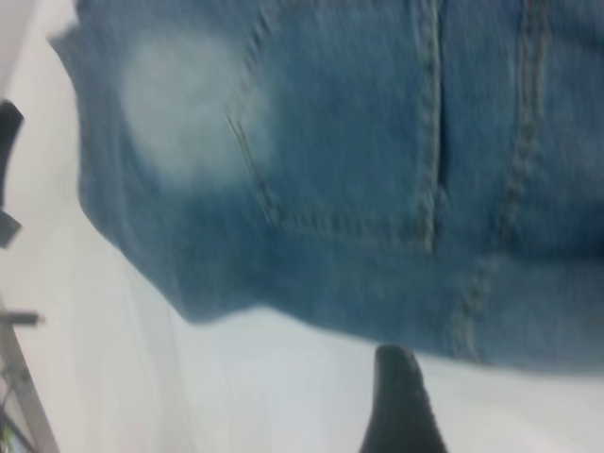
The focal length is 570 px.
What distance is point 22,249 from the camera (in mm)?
690

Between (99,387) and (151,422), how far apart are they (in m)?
0.108

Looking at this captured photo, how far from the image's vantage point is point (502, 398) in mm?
252

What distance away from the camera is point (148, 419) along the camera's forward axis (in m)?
0.540

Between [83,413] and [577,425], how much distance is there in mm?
589

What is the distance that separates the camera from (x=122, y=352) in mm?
549

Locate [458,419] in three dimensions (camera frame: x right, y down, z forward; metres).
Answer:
(0.076, 0.088, 0.272)

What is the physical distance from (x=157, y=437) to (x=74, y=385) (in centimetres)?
19.1

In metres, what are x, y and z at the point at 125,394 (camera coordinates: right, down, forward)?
(-0.168, 0.159, 0.567)

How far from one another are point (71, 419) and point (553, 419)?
2.078 ft

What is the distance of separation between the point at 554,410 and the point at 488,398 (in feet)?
0.095

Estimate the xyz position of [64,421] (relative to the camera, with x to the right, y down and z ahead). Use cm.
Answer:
(-29.6, 24.1, 73.8)

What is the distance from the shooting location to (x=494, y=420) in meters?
0.258

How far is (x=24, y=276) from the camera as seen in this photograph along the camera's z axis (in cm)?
71.0

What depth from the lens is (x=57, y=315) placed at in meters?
0.658

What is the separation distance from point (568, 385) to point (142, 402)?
41.4 cm

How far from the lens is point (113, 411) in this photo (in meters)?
0.602

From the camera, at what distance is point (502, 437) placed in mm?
257
